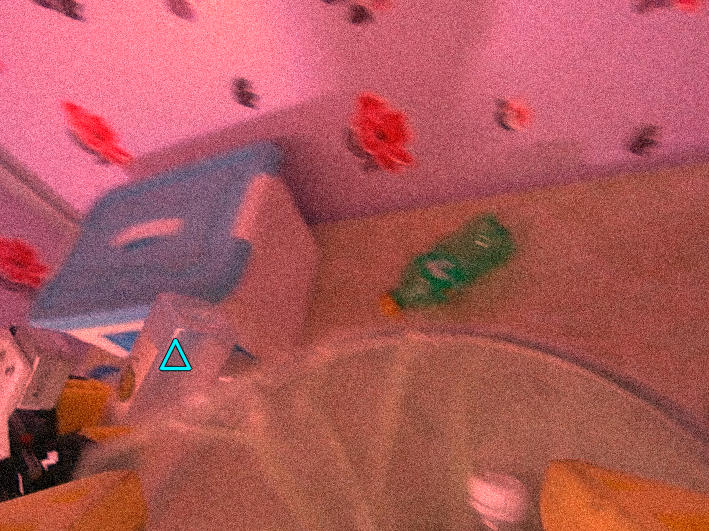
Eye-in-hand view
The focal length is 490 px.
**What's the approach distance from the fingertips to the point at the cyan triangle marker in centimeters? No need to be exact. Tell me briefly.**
24 centimeters forward.

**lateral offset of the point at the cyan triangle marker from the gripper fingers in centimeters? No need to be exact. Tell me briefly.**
Should be 12 centimeters to the left.

